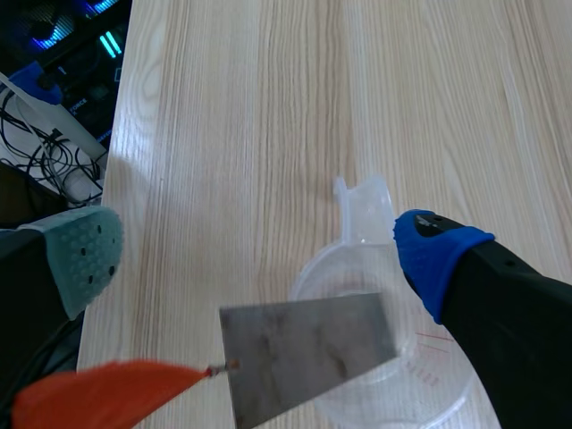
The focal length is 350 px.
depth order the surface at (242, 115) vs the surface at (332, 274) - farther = the surface at (242, 115)
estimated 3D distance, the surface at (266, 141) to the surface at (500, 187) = 8 in
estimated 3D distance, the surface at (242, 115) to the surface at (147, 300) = 6 in
